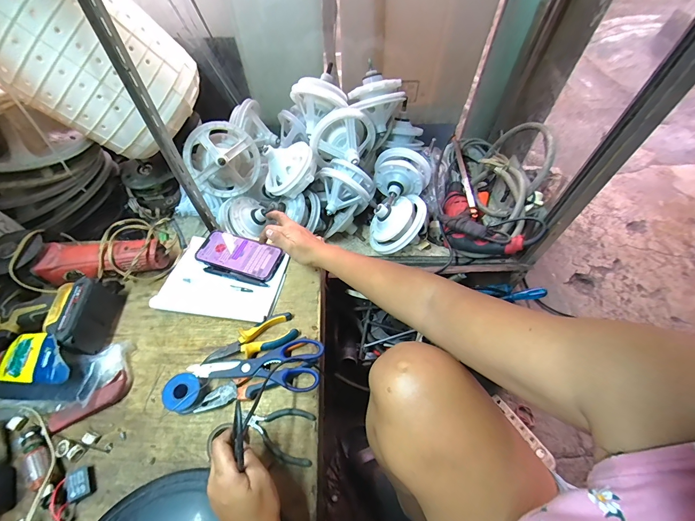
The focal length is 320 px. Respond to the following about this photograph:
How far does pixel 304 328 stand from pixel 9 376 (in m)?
0.446

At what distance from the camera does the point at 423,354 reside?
1.160 ft

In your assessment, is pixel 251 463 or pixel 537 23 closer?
pixel 251 463

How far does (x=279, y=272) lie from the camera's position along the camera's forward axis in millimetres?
615

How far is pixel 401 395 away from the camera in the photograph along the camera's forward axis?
333 millimetres

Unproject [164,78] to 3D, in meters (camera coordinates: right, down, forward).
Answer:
(-0.358, -0.358, 0.628)

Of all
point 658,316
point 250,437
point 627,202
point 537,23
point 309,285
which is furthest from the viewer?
point 627,202

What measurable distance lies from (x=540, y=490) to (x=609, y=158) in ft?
1.650

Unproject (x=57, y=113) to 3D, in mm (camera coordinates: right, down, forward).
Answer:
(-547, -278, 604)

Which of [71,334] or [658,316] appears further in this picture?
[658,316]

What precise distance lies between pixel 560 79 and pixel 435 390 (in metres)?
0.722

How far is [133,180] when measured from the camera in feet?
2.721

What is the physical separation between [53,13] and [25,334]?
20.03 inches

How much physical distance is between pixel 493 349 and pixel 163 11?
912 millimetres

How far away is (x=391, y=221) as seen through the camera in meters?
0.789

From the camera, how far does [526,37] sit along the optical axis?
754 millimetres

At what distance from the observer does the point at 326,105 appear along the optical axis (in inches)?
30.27

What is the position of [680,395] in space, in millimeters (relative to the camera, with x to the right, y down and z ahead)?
(191, 78, 184)

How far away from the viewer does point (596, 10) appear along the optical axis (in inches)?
22.78

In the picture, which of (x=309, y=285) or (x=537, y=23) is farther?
(x=537, y=23)

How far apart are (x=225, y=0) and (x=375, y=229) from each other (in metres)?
0.735

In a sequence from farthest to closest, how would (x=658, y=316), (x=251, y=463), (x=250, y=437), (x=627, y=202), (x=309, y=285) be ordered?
(x=627, y=202) → (x=658, y=316) → (x=309, y=285) → (x=250, y=437) → (x=251, y=463)

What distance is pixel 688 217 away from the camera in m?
1.128
